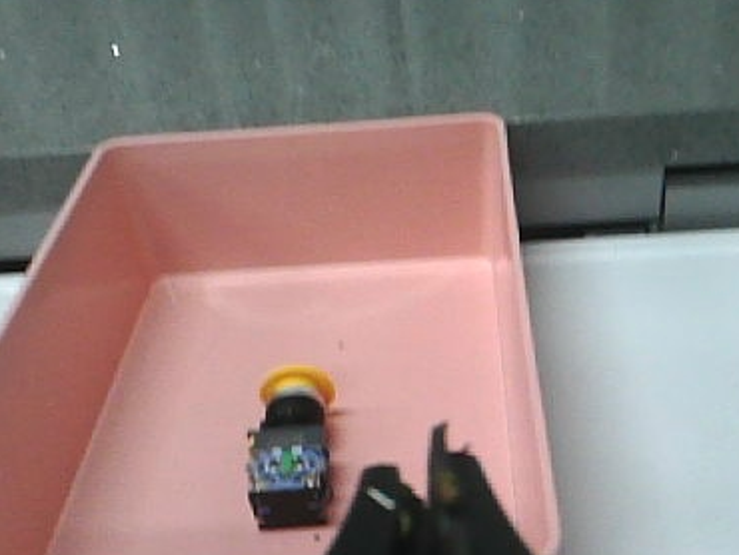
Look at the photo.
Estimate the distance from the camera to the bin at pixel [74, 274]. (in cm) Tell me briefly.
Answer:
Close to 52.4 cm.
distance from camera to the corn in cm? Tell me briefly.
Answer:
I can't spot any corn.
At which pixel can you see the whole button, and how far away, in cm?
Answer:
[292, 456], 46.4 cm
